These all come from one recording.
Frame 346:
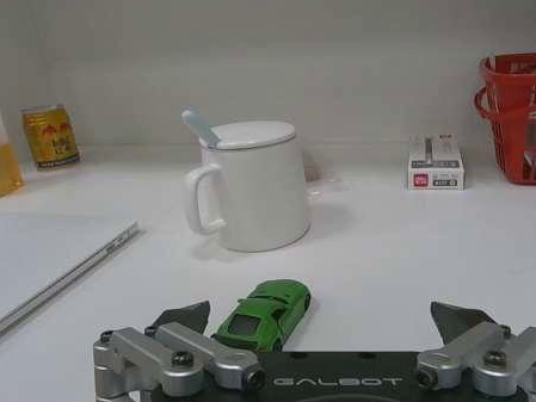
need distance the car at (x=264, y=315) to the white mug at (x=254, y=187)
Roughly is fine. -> ~134 mm
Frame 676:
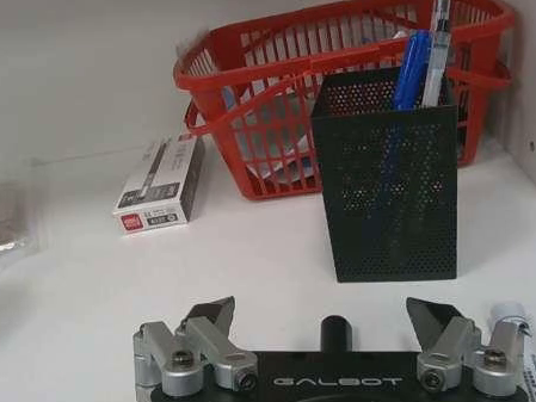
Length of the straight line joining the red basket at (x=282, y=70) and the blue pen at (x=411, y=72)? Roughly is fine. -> ~89 mm
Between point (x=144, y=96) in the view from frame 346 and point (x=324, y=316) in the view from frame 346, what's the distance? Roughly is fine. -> My estimate is 598 mm.
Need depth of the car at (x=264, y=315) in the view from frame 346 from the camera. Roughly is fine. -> 276 mm, roughly.
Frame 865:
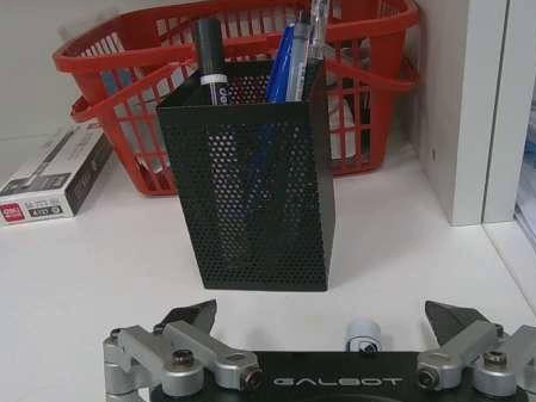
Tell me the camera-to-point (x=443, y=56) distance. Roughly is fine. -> It's 271 mm away.
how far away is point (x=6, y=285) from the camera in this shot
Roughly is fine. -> Roughly 303 mm from the viewpoint.
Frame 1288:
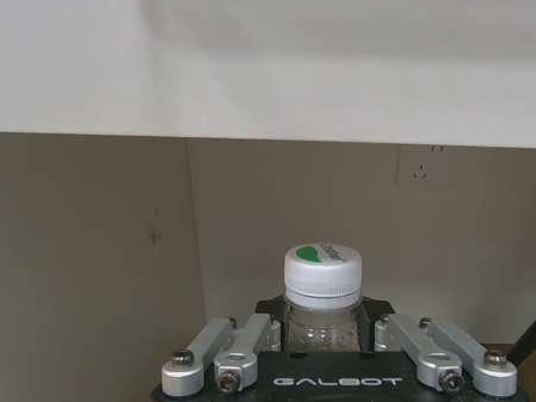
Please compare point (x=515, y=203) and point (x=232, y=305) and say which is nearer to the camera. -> Point (x=515, y=203).
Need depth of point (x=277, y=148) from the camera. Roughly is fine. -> That's 684 mm.
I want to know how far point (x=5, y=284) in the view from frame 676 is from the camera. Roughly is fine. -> 370 mm.
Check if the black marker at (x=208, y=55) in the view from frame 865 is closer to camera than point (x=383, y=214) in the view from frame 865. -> Yes.
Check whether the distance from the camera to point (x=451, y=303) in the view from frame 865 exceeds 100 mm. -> Yes.
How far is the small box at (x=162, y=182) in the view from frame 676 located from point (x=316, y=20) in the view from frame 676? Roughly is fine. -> Around 217 mm, point to point.
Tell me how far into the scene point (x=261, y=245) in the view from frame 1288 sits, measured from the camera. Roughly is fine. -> It's roughly 747 mm from the lens.
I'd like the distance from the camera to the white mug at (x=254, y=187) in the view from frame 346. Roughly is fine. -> 384 mm, roughly.
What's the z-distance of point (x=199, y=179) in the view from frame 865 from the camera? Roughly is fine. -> 233 mm, roughly.
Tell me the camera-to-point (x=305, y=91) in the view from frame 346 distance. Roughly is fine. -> Roughly 688 mm from the viewpoint.
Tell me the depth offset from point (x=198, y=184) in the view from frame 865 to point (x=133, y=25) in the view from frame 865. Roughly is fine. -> It's 198 mm farther away.
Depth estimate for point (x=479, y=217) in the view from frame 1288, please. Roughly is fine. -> Close to 710 mm.
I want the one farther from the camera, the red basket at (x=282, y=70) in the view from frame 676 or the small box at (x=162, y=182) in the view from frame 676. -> The small box, by depth.
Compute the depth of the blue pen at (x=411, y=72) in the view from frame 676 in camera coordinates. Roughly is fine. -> The depth is 259 mm.
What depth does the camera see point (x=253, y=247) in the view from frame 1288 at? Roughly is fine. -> It's about 749 mm away.
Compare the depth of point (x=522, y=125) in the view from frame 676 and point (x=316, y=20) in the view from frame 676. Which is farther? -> The farther one is point (x=316, y=20) in the view from frame 676.
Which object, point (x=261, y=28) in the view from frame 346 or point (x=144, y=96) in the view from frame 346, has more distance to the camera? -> point (x=144, y=96) in the view from frame 346
